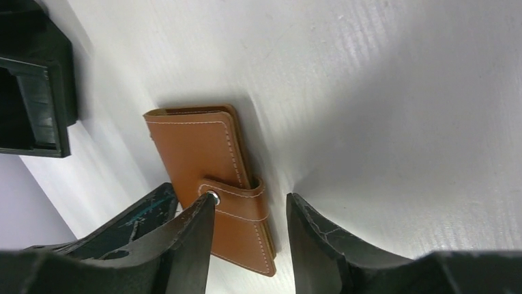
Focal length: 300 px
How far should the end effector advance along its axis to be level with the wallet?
28 mm
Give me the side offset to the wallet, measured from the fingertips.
27 mm to the left
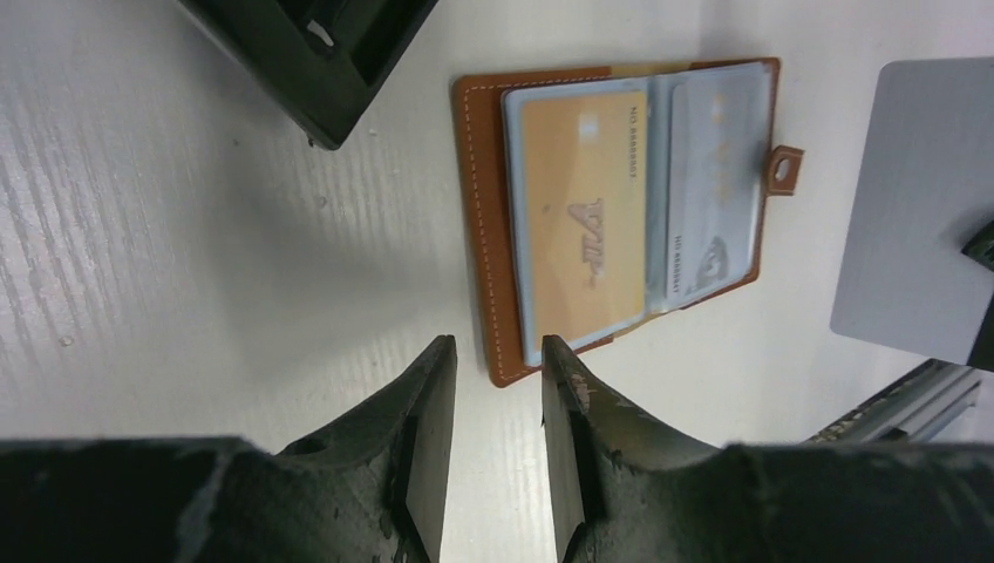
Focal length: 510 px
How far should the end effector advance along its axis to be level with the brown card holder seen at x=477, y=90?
61 mm
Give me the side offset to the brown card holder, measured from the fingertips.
6 mm to the left
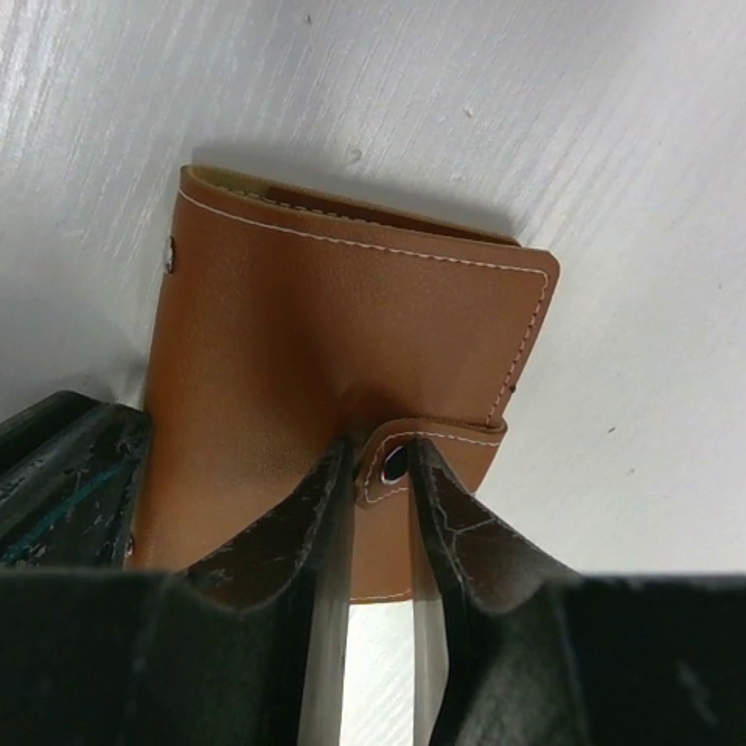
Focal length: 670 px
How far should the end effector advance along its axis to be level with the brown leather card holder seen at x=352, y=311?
12 mm
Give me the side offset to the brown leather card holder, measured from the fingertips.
5 mm to the left
